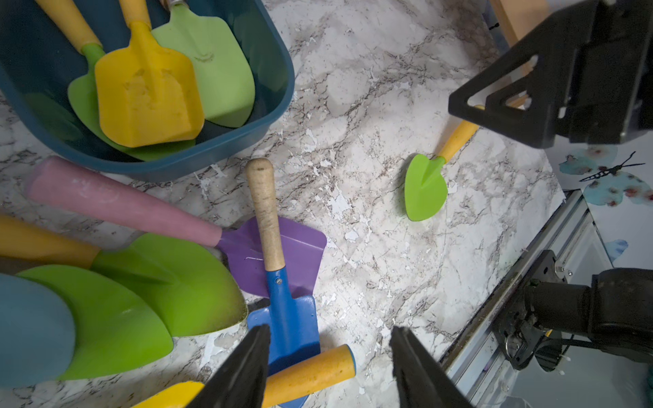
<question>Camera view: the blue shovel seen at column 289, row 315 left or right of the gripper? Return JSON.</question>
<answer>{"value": "left"}</answer>
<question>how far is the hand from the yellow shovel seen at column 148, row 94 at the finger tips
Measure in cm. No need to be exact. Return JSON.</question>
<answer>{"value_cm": 23}</answer>
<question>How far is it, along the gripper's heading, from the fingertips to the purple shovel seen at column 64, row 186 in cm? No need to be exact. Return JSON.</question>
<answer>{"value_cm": 5}</answer>
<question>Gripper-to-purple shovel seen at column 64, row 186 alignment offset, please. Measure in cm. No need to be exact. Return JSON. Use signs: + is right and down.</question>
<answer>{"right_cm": -14, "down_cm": -4}</answer>
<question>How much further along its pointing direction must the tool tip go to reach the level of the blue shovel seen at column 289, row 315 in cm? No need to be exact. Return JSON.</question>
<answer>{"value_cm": 8}</answer>
